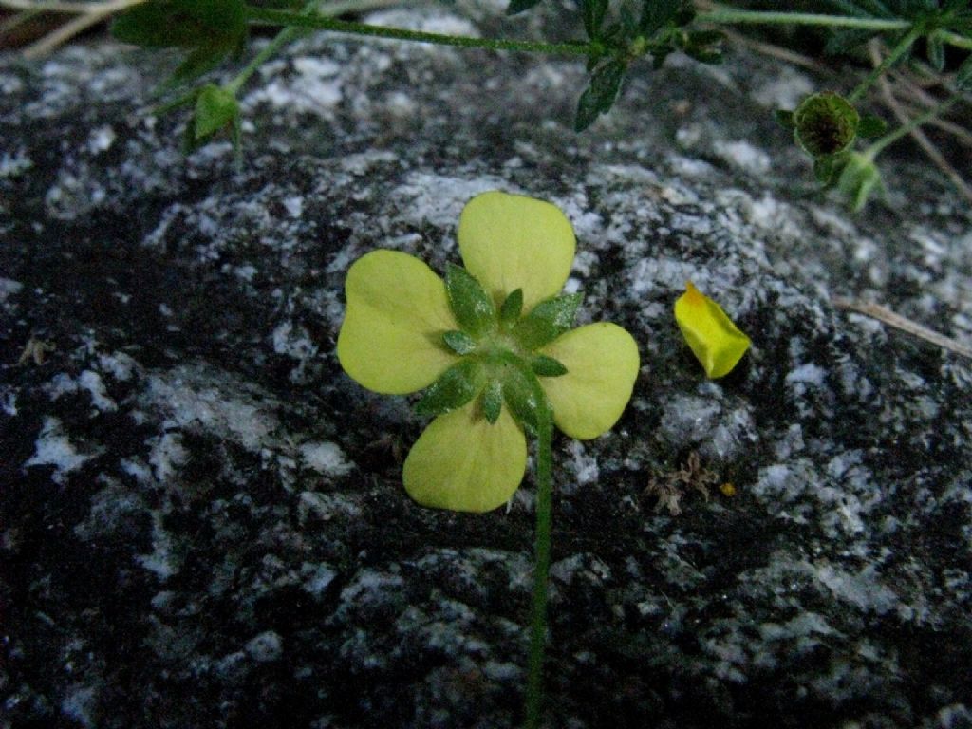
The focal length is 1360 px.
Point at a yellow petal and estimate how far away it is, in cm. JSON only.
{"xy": [395, 324], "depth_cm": 5.2}
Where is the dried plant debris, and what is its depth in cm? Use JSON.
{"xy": [681, 484], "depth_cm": 5.6}
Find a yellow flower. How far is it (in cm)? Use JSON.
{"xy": [483, 349], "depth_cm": 5.2}
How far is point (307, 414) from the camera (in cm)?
5.6
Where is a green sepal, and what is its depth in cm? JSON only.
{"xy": [524, 398], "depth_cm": 5.2}
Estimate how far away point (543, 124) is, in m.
0.071
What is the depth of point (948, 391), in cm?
6.0
